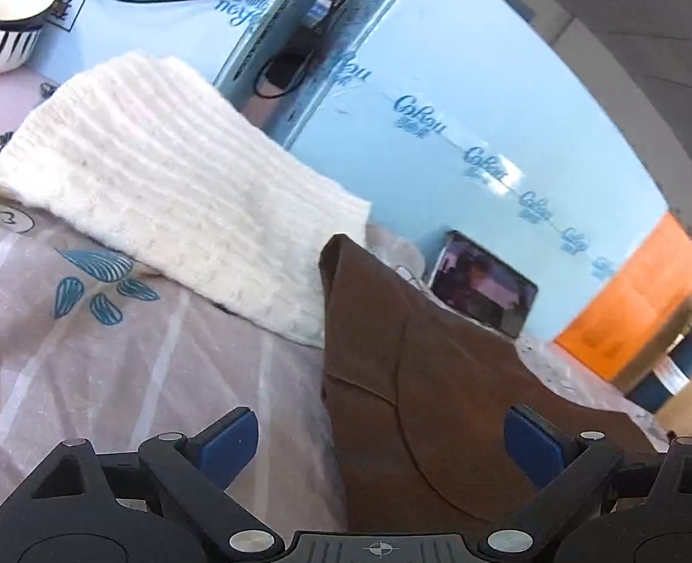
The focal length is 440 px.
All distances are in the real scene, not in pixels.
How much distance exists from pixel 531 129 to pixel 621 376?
518mm

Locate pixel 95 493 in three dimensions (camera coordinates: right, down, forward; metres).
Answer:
(-0.049, 0.039, 0.067)

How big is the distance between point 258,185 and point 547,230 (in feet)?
1.094

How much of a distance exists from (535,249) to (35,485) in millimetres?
496

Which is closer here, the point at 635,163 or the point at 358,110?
the point at 358,110

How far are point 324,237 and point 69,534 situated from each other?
0.250 meters

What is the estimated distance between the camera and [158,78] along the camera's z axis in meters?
0.251

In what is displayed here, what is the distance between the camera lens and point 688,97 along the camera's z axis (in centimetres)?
271.5

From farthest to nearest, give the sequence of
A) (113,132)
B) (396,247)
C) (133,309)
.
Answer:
(396,247)
(113,132)
(133,309)

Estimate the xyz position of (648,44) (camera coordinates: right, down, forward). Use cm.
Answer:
(239.4, -199.4, 258.3)

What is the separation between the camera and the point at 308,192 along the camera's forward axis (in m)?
0.321

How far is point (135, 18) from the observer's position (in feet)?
0.964

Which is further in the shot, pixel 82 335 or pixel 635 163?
pixel 635 163

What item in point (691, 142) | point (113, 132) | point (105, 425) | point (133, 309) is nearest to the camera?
point (105, 425)

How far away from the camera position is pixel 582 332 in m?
0.632

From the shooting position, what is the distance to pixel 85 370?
132 mm

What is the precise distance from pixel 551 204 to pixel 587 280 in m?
0.150

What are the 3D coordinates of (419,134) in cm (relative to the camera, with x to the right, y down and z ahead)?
(6.2, -12.9, 36.8)

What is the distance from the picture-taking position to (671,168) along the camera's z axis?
3807 millimetres

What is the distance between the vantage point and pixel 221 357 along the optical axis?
18.4 cm

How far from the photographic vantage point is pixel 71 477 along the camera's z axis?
77 millimetres

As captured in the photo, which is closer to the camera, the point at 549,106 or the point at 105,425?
the point at 105,425

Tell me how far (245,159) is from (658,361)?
73.0 cm
